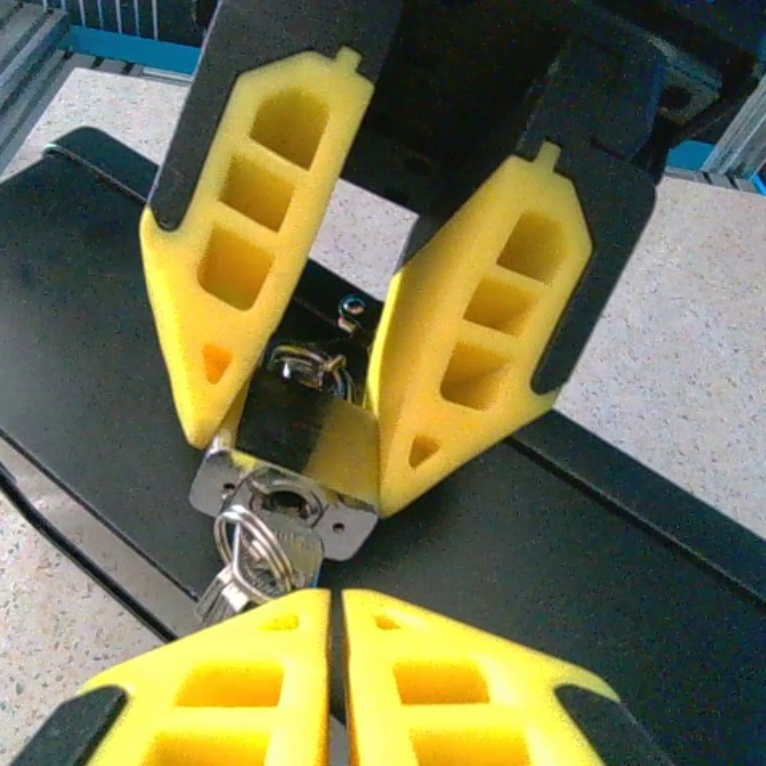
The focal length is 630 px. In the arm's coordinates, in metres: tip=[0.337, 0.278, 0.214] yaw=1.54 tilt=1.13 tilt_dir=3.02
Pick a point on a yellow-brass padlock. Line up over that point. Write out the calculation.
Yellow-brass padlock: at (294, 434)
Going straight down, the gripper lands: below the image
Gap right in the image ≈ -0.008 m
Gap up in the image ≈ 0.031 m
Image right, in the arm's axes = (cos(yaw), sin(yaw)) = (cos(1.54), sin(1.54)) = (0.031, 1.000)
Image up, in the arm's axes = (-sin(yaw), cos(yaw)) = (-1.000, 0.031)
Move = gap right * image right + gap up * image up = -0.008 * (0.031, 1.000) + 0.031 * (-1.000, 0.031) = (-0.031, -0.007) m
New position = tip + move = (0.337, 0.278) + (-0.031, -0.007) = (0.306, 0.271) m
Length of the move = sqrt((-0.031)^2 + (-0.007)^2) = 0.032 m
Lined up already (within 0.02 m)? 0.032 >= 0.02, so no
